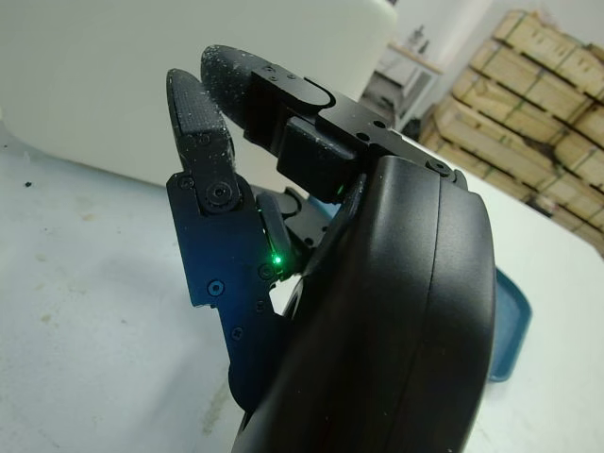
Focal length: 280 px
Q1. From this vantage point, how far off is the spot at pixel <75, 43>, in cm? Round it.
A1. 15 cm

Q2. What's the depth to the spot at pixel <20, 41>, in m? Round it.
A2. 0.15 m

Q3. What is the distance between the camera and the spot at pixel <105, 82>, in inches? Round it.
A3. 7 in

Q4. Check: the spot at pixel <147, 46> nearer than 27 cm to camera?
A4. yep

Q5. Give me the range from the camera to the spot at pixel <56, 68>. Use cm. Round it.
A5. 16 cm

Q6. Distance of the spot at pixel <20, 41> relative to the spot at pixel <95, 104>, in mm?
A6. 45 mm

